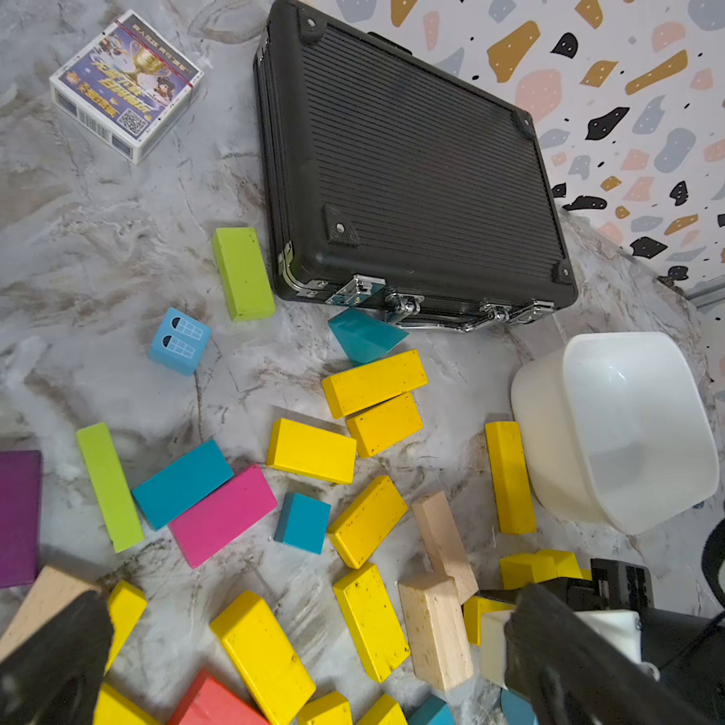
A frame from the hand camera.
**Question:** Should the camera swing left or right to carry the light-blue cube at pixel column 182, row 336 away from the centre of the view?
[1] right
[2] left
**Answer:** 1

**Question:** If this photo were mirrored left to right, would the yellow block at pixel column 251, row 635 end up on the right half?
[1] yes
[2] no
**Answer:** 1

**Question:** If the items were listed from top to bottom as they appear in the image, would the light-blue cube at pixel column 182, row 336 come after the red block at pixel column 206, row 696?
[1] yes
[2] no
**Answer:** 2

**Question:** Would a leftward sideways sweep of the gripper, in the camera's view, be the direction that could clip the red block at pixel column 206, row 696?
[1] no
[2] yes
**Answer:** 2

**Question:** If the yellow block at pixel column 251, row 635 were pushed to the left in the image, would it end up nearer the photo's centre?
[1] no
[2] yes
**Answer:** 1

